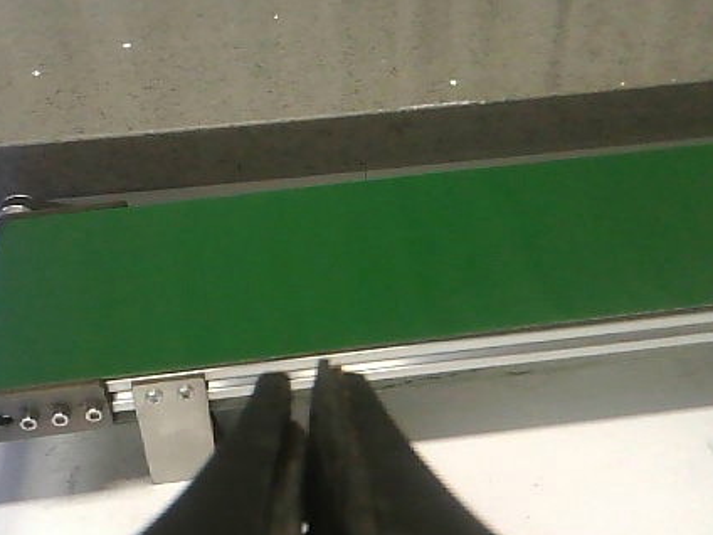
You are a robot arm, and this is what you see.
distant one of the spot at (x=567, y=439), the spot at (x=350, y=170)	the spot at (x=350, y=170)
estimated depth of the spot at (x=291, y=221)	0.48 metres
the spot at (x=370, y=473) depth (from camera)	0.09 metres
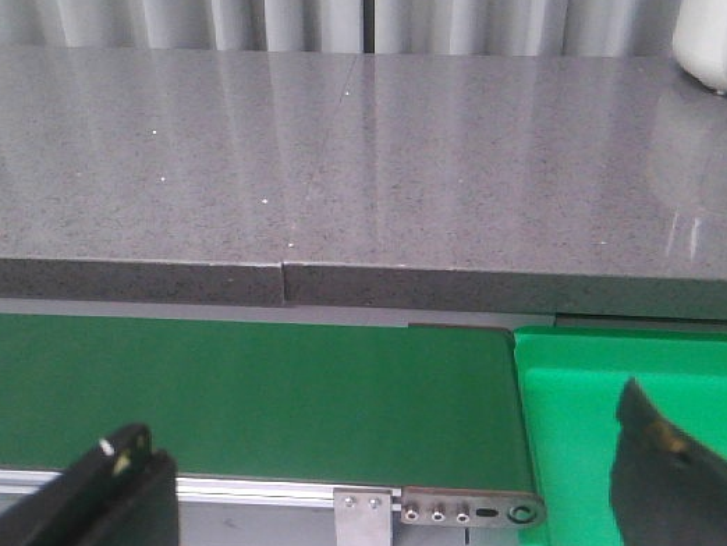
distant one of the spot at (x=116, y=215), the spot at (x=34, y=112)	the spot at (x=34, y=112)
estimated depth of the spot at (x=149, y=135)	0.79 metres
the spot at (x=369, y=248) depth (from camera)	0.57 metres
